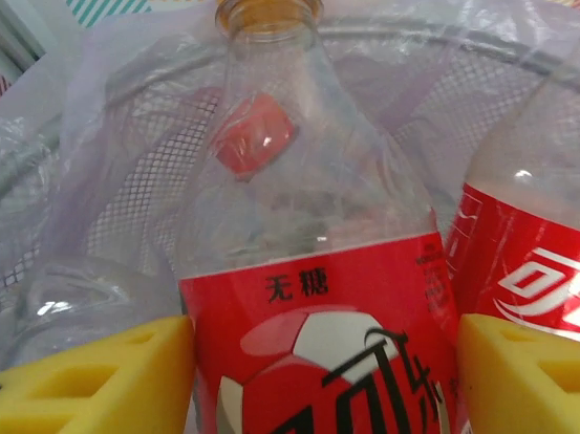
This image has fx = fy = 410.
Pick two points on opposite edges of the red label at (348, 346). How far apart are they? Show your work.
Real span ≈ 5.4 cm
Edge pixels: (199, 369), (455, 331)
Apparent span = √((455 - 199)² + (369 - 331)²) = 259 px
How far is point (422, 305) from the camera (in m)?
0.082
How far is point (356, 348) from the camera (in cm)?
7.4
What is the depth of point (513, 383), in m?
0.067
